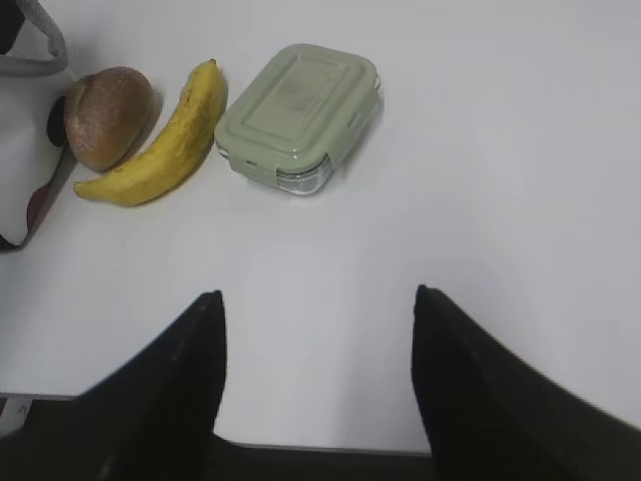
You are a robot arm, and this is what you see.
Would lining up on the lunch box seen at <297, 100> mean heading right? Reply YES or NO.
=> NO
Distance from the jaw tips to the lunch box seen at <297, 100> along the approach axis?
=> 12.3 in
